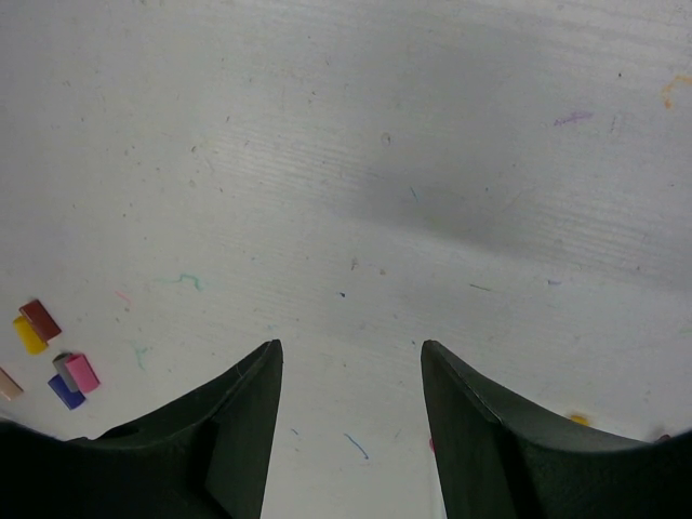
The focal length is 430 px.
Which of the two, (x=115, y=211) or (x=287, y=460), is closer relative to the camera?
(x=115, y=211)

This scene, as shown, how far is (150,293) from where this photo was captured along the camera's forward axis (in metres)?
0.27

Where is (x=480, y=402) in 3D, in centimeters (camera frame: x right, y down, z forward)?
(2.7, 2.9, 9.1)

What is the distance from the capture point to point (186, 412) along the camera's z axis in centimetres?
8.6

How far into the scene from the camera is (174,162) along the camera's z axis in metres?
0.23

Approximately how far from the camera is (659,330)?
18.9 cm

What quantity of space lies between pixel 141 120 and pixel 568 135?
0.669 ft

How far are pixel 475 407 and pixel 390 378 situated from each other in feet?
0.53

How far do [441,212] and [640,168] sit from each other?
7.9cm

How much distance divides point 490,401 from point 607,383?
0.15 meters

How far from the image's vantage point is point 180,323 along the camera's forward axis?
27.8cm

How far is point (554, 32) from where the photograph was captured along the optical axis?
153 millimetres

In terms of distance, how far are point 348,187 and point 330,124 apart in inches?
1.17

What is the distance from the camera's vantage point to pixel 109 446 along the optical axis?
6.5 centimetres

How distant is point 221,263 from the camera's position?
9.67 inches

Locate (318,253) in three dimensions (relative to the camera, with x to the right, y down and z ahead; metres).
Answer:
(-0.019, -0.007, 0.224)

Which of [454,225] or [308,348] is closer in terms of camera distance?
[454,225]

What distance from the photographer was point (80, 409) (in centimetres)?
36.1

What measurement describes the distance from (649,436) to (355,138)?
20.9cm

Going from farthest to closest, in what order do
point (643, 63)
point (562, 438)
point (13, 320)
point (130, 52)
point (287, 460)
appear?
point (13, 320) → point (287, 460) → point (130, 52) → point (643, 63) → point (562, 438)

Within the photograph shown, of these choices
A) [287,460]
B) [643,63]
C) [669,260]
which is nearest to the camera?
[643,63]

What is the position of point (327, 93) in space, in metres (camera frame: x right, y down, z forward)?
(-0.012, -0.076, 0.186)

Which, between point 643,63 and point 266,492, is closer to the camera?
point 643,63
